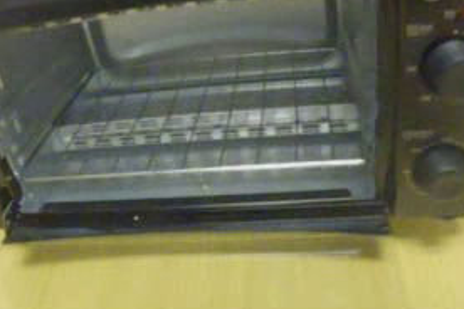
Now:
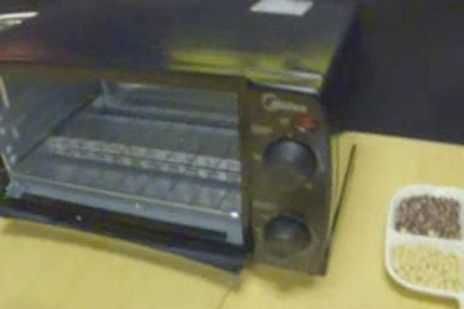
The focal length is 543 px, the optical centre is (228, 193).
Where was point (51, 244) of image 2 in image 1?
[102, 263]
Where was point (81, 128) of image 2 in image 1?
[89, 113]
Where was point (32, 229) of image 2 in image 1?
[68, 249]
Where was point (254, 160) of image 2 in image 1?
[407, 75]
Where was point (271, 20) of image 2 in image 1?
out of view
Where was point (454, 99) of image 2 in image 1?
out of view
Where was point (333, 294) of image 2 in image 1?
out of view
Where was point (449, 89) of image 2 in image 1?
out of view
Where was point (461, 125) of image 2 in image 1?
out of view
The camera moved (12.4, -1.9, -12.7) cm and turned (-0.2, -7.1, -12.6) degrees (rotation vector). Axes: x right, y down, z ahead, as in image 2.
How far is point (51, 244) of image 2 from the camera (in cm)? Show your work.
In image 1: (102, 263)
Lens distortion: too large to triangulate
Estimated depth ~ 50.5 cm
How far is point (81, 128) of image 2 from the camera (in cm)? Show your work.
In image 1: (89, 113)
Lens distortion: too large to triangulate
Estimated depth ~ 59.1 cm
